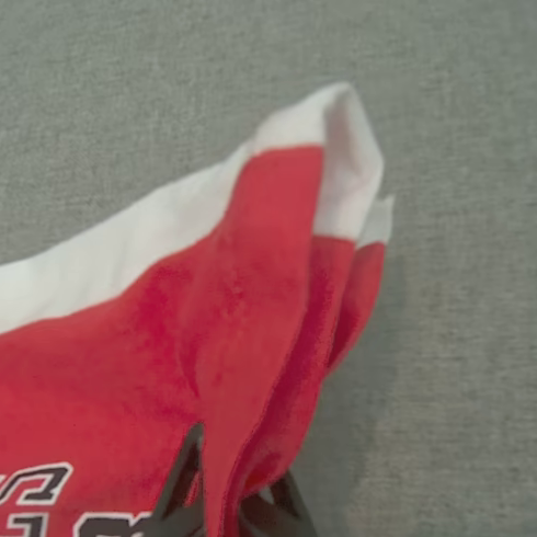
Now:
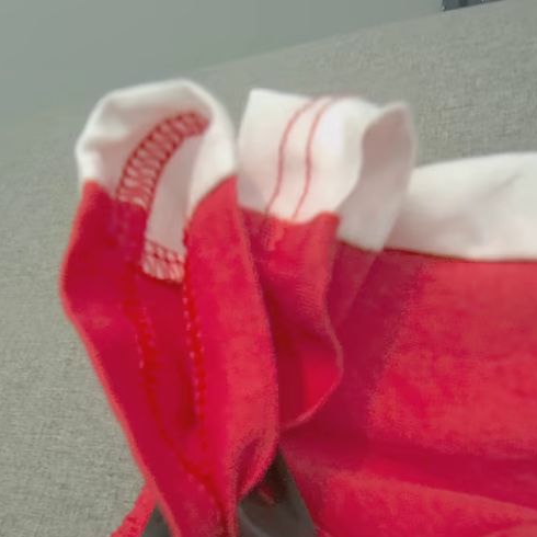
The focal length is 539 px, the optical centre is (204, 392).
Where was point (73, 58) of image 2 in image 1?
out of view
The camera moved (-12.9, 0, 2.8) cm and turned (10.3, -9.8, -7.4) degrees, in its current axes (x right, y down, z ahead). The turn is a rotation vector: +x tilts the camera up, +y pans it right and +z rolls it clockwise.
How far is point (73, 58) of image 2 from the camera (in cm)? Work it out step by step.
Match in image 1: out of view, so can't triangulate
Depth ≈ 57.4 cm
